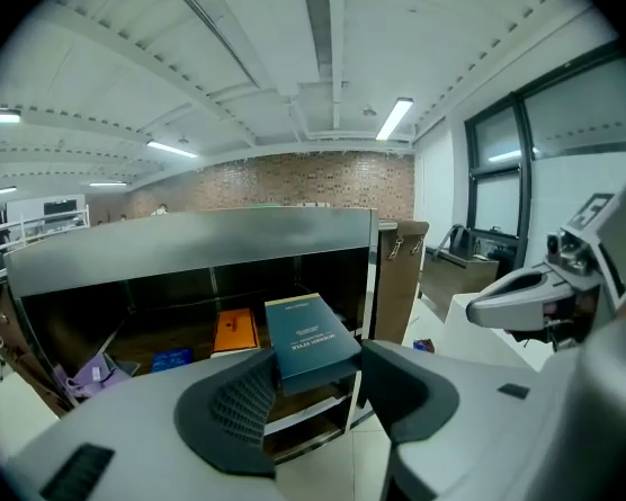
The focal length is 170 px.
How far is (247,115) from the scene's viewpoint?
2444 mm

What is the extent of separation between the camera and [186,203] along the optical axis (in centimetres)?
369.3

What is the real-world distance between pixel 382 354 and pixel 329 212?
0.242 metres

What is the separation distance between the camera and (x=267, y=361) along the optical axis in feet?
0.240

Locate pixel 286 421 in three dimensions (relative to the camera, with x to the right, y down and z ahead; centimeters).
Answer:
(-8.5, 52.5, 37.4)

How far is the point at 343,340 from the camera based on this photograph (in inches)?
3.61

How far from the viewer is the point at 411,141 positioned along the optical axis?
3.072 m

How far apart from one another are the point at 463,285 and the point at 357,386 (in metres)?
1.596

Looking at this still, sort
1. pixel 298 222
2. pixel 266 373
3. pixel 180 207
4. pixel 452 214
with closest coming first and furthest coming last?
pixel 266 373 < pixel 298 222 < pixel 452 214 < pixel 180 207

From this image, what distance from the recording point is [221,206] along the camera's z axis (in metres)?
3.691

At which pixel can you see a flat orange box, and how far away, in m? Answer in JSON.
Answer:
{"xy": [234, 330], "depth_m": 0.297}

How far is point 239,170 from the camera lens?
355.9 centimetres

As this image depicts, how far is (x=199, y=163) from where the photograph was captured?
351.9 cm

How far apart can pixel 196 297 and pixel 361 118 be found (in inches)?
139.27

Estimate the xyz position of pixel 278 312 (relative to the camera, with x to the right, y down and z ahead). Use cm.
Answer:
(-2.4, 4.2, 11.0)

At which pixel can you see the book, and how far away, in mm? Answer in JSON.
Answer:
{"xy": [307, 337], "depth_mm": 93}

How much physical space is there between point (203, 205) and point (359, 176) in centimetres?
369.0

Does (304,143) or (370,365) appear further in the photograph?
(304,143)
